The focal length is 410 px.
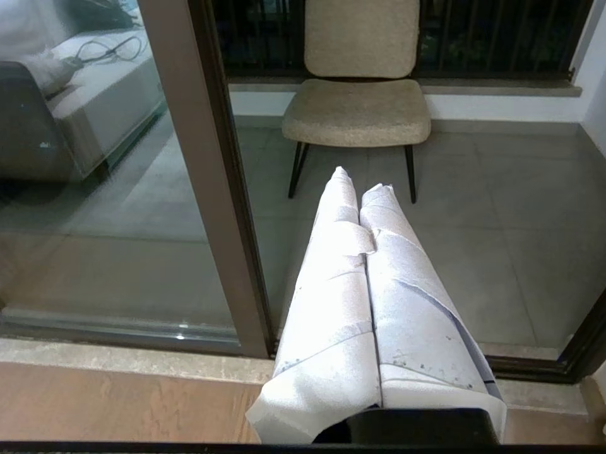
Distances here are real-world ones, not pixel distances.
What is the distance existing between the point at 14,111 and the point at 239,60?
1.687 m

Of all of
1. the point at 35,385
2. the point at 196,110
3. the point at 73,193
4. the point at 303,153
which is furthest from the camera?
the point at 303,153

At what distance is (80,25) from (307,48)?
56.43 inches

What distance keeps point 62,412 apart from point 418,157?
1802 mm

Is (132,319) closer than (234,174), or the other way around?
(234,174)

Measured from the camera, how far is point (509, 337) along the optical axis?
1335 millimetres

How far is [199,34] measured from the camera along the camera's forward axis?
0.642 meters

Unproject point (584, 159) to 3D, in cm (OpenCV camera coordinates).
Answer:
(140.5, -33.5, 195.3)

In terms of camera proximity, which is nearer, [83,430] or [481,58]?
[83,430]

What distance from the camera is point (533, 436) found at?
1.030 meters

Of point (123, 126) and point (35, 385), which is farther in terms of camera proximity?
point (35, 385)

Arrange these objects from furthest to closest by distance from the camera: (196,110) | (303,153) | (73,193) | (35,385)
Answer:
1. (303,153)
2. (35,385)
3. (73,193)
4. (196,110)

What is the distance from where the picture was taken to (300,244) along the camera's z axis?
1705 mm

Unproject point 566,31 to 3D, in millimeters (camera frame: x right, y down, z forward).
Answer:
(1272, -943, 1896)

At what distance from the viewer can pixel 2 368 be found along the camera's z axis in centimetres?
131.4

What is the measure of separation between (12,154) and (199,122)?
476 mm

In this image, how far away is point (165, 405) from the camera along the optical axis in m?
1.180

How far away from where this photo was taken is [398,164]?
6.701 feet

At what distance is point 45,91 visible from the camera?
0.780 m

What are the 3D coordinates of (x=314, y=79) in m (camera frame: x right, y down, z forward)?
(0.057, -0.722, 2.007)

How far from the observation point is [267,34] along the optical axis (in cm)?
221.6

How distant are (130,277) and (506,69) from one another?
203.7 cm

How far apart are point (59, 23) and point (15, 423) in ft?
3.639
